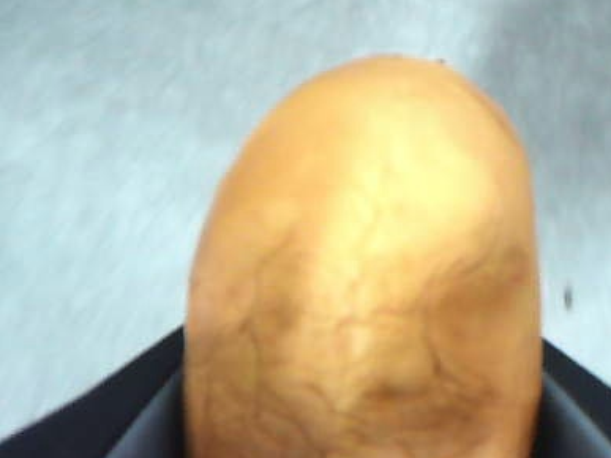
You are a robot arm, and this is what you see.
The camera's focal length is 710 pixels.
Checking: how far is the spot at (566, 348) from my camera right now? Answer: 218mm
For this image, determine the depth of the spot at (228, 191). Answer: 95mm
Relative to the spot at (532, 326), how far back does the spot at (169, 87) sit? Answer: 138mm
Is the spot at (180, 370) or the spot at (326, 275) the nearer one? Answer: the spot at (326, 275)
